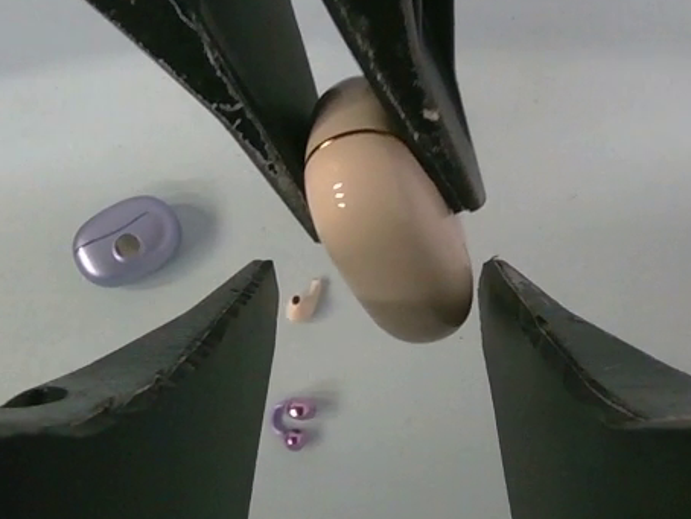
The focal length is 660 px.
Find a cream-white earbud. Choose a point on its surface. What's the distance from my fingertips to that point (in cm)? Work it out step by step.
Where the fingertips would meet: pixel (377, 274), depth ≈ 14.9 cm
Cream-white earbud: pixel (390, 230), depth ≈ 11.4 cm
Ahead = object depth − fingertip depth = 11.4 − 14.9 = -3.5 cm
Right of the fingertips ≈ 0.2 cm
Down from the fingertips ≈ -1.2 cm
Total distance = √(ahead² + right² + down²) = √((-3.5)² + 0.2² + (-1.2)²) = 3.7 cm
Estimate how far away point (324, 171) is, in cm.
11.4
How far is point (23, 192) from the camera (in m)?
0.420
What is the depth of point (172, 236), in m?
0.401
